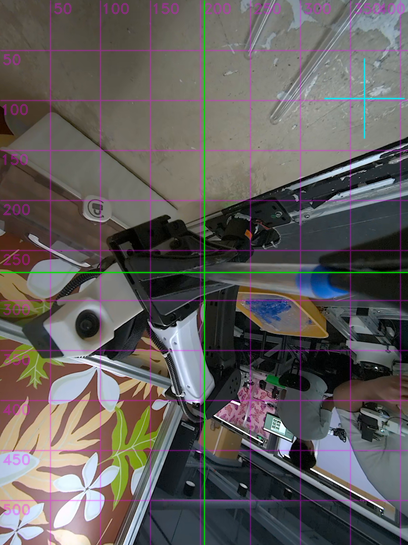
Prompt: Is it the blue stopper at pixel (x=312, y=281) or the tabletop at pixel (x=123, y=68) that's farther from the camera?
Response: the tabletop

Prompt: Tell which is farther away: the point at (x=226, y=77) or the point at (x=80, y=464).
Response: the point at (x=80, y=464)

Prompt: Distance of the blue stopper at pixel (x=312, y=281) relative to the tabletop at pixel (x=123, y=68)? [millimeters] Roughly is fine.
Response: roughly 415 mm

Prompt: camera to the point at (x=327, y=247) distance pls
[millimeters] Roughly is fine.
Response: roughly 528 mm

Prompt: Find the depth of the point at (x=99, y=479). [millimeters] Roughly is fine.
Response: roughly 570 mm

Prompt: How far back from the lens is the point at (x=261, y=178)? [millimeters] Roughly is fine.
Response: roughly 428 mm

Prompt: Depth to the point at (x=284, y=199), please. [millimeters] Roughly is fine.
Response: roughly 449 mm

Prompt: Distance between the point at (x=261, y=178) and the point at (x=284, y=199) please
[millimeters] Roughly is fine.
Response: roughly 61 mm

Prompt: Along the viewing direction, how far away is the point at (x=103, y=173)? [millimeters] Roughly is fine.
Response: roughly 478 mm

